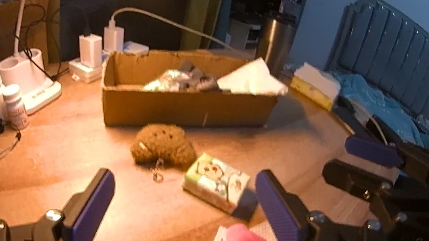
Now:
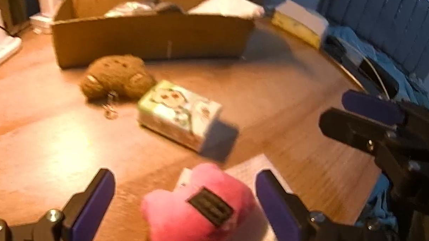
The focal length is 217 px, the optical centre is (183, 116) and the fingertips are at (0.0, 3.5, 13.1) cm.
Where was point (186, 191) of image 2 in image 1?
out of view
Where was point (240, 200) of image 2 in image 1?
out of view
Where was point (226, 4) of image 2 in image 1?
[253, 77]
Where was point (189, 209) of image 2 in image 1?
out of view
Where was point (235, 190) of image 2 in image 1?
out of view
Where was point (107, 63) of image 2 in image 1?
[156, 132]
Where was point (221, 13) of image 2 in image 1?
[251, 90]
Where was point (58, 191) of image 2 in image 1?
[116, 240]
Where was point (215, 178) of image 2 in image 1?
[246, 236]
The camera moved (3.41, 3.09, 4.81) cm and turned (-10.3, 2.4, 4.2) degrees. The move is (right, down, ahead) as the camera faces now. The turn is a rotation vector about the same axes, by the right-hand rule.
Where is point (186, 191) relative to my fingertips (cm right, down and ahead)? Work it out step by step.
Match in image 1: out of view, so can't triangulate
Estimated depth ~ 12.8 cm
Right of the camera ~ 0.2 cm
Down from the camera ~ 4.6 cm
From the fingertips = (right, down, depth) - fingertips = (0.2, 4.6, 12.8) - (0.0, 3.5, 13.1) = (0.2, 1.1, -0.3) cm
Between the fingers? maybe
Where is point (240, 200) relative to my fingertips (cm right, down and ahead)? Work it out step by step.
Match in image 1: out of view, so can't triangulate
Estimated depth ~ 12.3 cm
Right of the camera ~ 3.5 cm
Down from the camera ~ 5.2 cm
From the fingertips = (right, down, depth) - fingertips = (3.5, 5.2, 12.3) - (0.0, 3.5, 13.1) = (3.5, 1.7, -0.8) cm
Between the fingers? maybe
